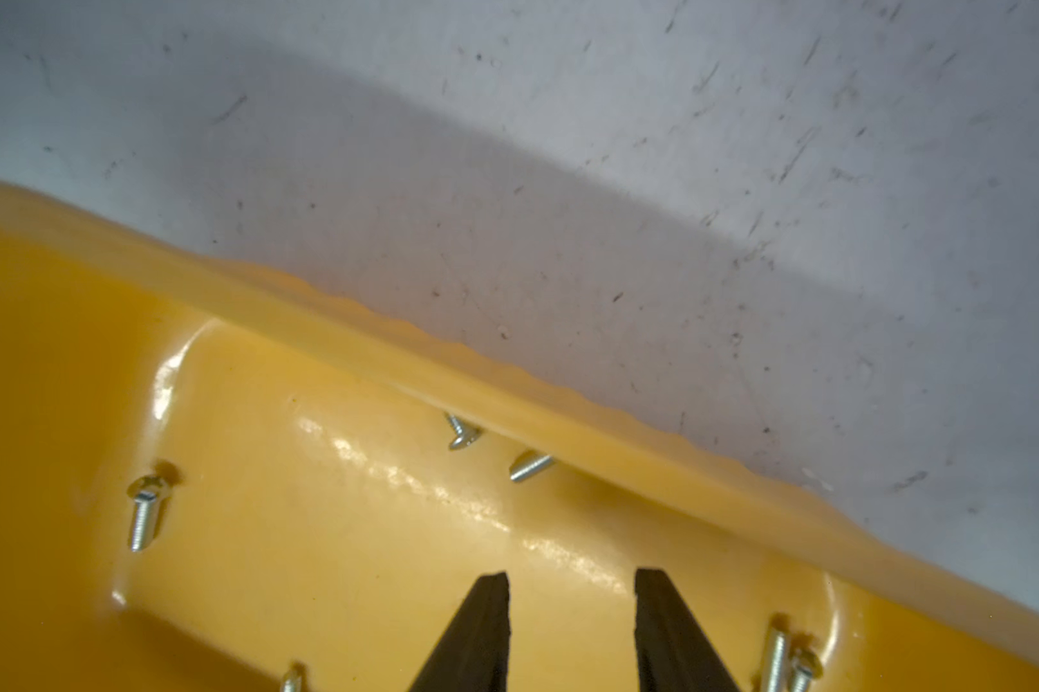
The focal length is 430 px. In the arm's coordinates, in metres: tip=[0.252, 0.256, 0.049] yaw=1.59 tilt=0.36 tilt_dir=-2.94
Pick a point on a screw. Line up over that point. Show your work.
Screw: at (456, 442)
Spot straight below the gripper: (578, 518)
Error right in the picture: about -0.037 m
Error up in the picture: about 0.022 m
Picture right, in the arm's axes = (cos(yaw), sin(yaw)) = (cos(1.59), sin(1.59)) = (-0.019, 1.000)
Picture up, in the arm's axes = (-sin(yaw), cos(yaw)) = (-1.000, -0.019)
Move = error right * picture right + error up * picture up = -0.037 * (-0.019, 1.000) + 0.022 * (-1.000, -0.019) = (-0.021, -0.037) m
Target = tip + move = (0.252, 0.256) + (-0.021, -0.037) = (0.231, 0.219) m
Length of the move = sqrt((-0.021)^2 + (-0.037)^2) = 0.043 m
Lined up already (within 0.02 m)? 0.043 >= 0.02, so no
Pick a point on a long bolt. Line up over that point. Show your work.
Long bolt: at (147, 491)
Spot straight below the gripper: (578, 518)
Error right in the picture: about -0.131 m
Error up in the picture: about 0.007 m
Picture right, in the arm's axes = (cos(yaw), sin(yaw)) = (cos(1.59), sin(1.59)) = (-0.019, 1.000)
Picture up, in the arm's axes = (-sin(yaw), cos(yaw)) = (-1.000, -0.019)
Move = error right * picture right + error up * picture up = -0.131 * (-0.019, 1.000) + 0.007 * (-1.000, -0.019) = (-0.005, -0.131) m
Target = tip + move = (0.252, 0.256) + (-0.005, -0.131) = (0.247, 0.125) m
Length of the move = sqrt((-0.005)^2 + (-0.131)^2) = 0.131 m
Lined up already (within 0.02 m)? 0.131 >= 0.02, so no
